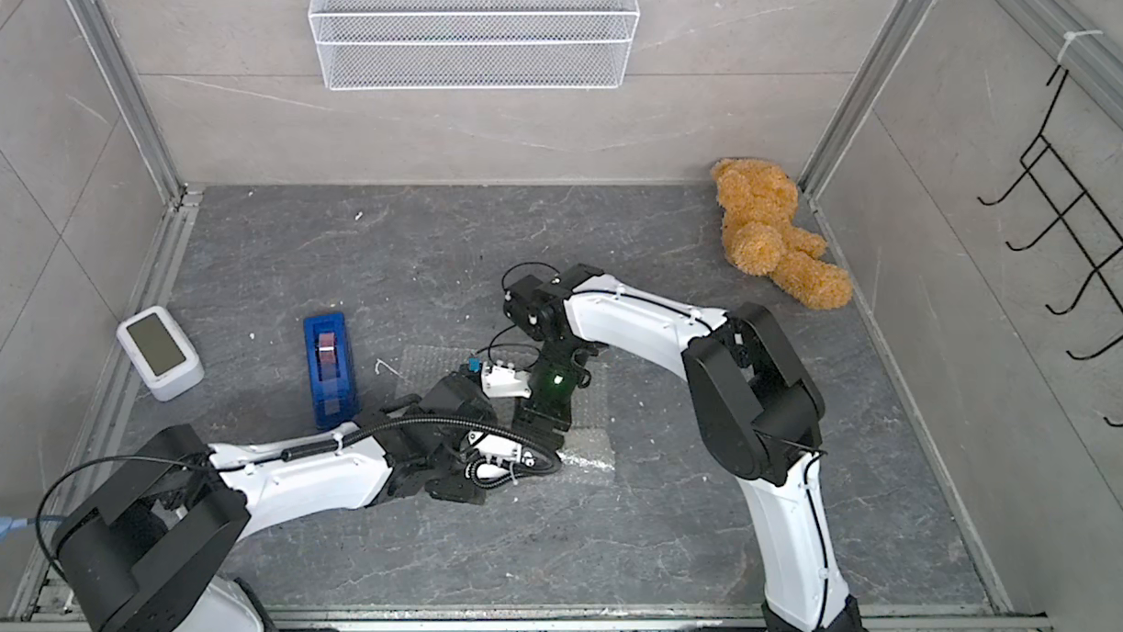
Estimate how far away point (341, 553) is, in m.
0.83
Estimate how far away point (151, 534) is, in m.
0.47
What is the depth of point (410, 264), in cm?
112.5
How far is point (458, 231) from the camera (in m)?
1.18
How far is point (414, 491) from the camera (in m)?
0.67
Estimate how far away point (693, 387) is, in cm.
57.5
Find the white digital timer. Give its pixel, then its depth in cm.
(160, 349), 96.6 cm
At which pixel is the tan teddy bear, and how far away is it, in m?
(752, 226), 0.967 m
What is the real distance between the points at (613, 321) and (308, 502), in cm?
33.3
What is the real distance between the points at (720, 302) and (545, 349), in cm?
40.7
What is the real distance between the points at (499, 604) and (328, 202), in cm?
71.8
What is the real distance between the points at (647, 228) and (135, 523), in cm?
92.9
